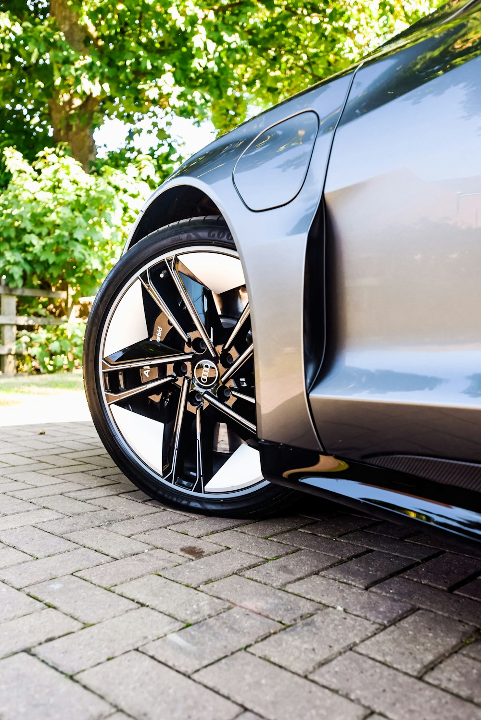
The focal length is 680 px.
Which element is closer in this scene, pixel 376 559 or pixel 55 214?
pixel 376 559

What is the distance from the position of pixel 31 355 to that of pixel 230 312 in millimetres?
6518

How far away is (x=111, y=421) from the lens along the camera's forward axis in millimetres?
2539

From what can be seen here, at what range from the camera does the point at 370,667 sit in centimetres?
135

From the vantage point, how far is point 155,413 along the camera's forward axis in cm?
251

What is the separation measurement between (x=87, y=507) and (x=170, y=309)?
0.79 meters

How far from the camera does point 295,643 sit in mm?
1445

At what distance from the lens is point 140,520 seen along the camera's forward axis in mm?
2320

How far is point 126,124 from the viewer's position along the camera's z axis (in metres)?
10.6

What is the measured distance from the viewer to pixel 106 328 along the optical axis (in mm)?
2523

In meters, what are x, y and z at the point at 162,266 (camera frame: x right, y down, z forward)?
(-0.28, -0.33, 2.40)

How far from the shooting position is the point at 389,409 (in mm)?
1537

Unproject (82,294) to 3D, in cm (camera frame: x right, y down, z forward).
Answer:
(-201, -83, 859)

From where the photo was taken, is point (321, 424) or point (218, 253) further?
point (218, 253)

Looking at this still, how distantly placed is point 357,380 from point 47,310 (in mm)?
7989

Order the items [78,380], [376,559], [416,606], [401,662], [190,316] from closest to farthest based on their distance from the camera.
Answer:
[401,662] → [416,606] → [376,559] → [190,316] → [78,380]

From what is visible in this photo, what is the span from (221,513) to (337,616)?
796mm

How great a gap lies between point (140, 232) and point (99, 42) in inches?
328

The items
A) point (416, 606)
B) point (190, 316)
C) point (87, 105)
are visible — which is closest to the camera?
point (416, 606)

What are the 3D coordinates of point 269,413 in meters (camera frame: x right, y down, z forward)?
(0.08, 0.15, 1.85)

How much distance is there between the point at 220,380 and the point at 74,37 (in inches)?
349

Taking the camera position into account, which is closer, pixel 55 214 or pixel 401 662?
pixel 401 662

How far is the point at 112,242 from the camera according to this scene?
834 centimetres
